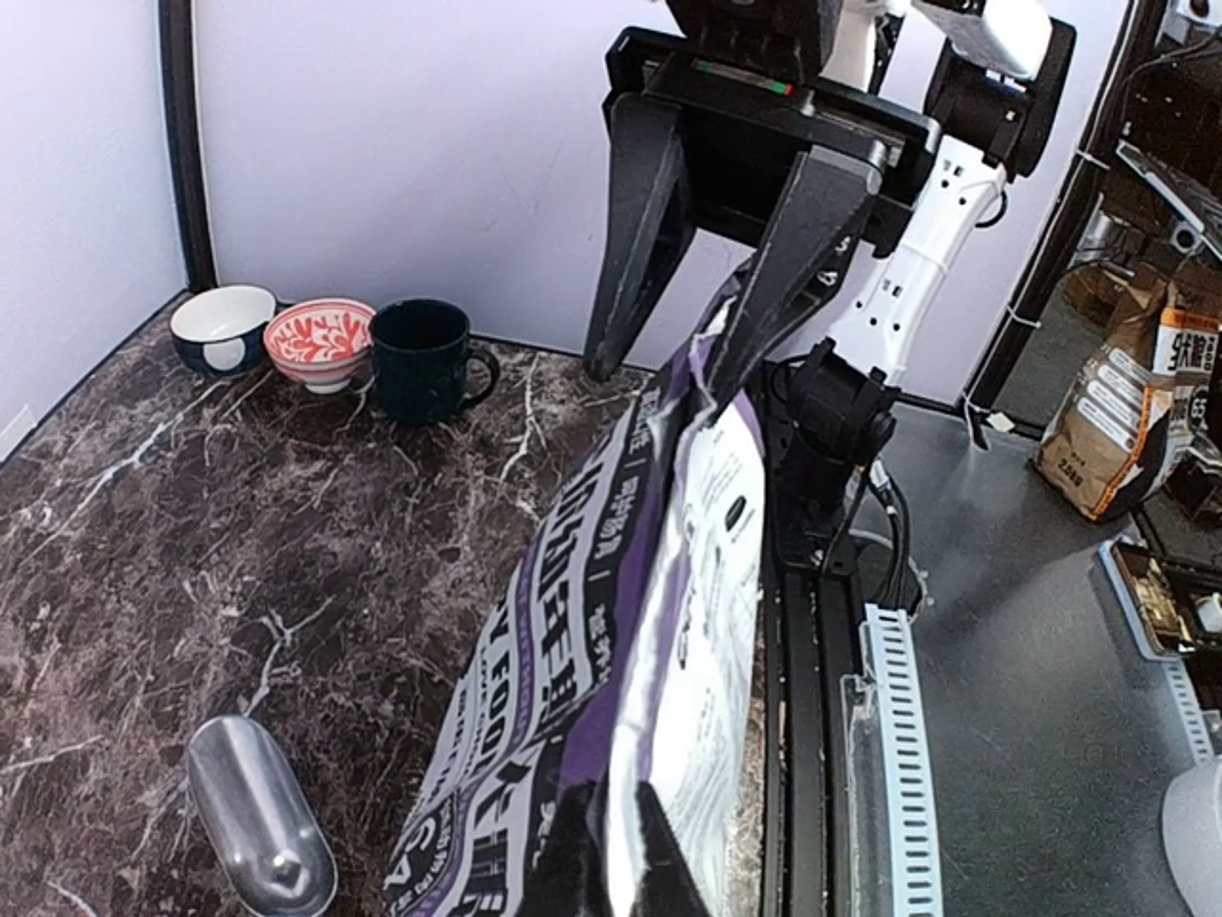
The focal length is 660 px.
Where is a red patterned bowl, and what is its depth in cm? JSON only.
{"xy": [316, 342], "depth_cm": 61.2}
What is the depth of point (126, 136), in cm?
54.5
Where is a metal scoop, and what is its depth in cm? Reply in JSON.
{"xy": [260, 826], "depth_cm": 27.1}
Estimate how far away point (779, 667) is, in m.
0.447
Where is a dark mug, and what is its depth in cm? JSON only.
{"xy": [422, 383], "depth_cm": 54.3}
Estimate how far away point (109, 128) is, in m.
0.513
